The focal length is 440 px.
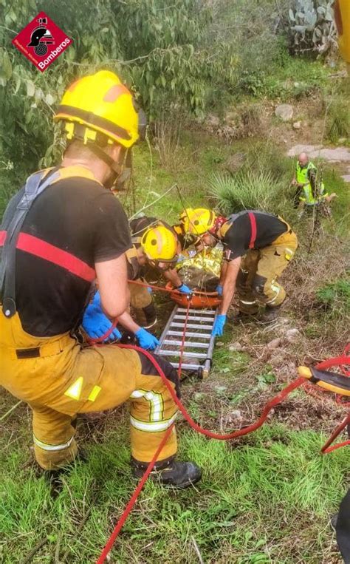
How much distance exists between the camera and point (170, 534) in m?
2.17

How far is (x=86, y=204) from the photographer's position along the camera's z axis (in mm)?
1748

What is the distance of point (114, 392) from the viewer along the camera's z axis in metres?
2.06

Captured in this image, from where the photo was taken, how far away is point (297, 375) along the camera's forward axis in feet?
10.9

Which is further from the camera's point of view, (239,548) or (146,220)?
(146,220)

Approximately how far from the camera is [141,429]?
2301 mm

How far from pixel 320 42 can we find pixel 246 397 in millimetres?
12295

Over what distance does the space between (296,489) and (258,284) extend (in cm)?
248

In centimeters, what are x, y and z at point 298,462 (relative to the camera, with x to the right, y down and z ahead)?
(69, 100, 245)

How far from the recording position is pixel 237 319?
4867 mm

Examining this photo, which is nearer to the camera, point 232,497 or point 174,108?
point 232,497

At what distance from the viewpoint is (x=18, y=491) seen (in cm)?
238

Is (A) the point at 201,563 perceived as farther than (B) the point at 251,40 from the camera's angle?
No

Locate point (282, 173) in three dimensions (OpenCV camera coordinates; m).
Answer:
(1.93, -1.95, 7.88)

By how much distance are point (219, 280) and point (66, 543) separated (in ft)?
10.4

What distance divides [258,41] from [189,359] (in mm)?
10989

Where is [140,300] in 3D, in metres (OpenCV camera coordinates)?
(-0.33, 0.18, 4.20)

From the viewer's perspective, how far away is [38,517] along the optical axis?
7.41 ft

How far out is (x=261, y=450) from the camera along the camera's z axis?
2568 mm

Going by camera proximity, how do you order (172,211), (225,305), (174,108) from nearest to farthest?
(225,305) < (172,211) < (174,108)

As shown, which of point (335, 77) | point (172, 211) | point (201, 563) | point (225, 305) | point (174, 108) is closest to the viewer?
point (201, 563)

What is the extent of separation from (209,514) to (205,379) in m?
1.34

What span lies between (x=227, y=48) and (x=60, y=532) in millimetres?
7119
